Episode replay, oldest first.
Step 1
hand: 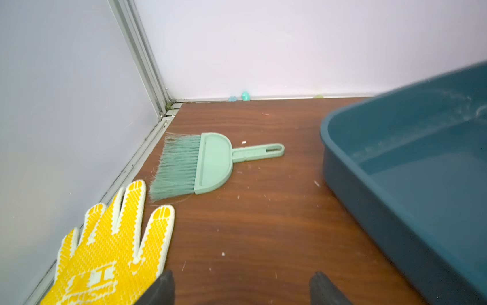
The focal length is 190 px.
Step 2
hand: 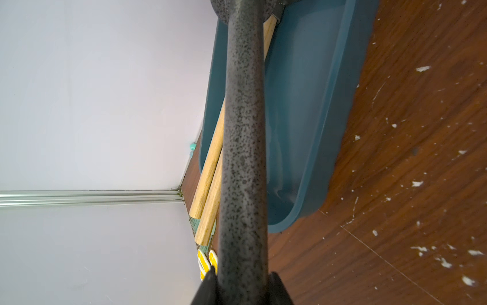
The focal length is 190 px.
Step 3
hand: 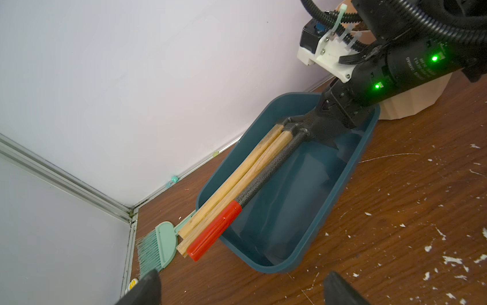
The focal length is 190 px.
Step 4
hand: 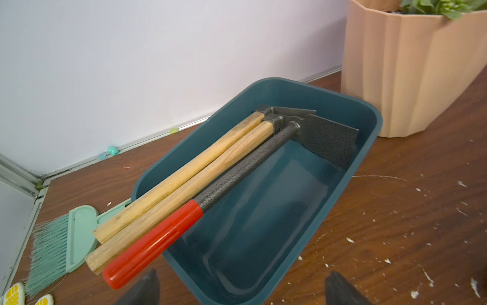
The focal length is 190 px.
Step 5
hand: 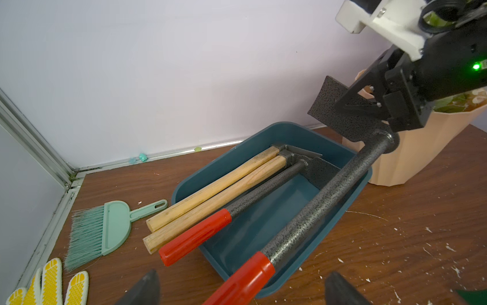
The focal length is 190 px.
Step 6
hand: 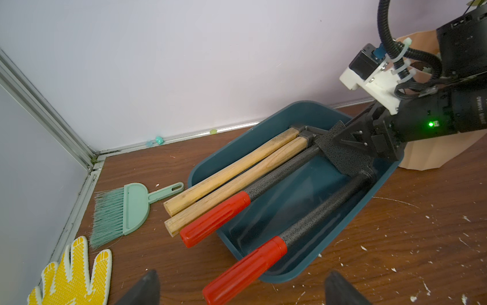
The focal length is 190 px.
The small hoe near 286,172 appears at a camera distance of 36.1 cm.
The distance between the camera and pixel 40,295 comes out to 30.2 cm.
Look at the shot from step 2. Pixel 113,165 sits 54.8 cm from the camera.
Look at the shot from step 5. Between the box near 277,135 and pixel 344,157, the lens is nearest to pixel 344,157.
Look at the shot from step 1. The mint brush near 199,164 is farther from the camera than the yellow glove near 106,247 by 7.9 cm.
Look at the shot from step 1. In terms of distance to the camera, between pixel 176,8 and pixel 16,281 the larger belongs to pixel 176,8.
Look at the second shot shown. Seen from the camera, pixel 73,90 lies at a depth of 40.4 cm.
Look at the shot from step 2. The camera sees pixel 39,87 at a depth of 37.7 cm.
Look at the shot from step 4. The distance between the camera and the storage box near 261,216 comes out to 29.5 cm.
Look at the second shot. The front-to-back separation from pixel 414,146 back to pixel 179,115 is 37.2 cm.
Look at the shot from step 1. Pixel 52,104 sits 25.0 cm from the camera.
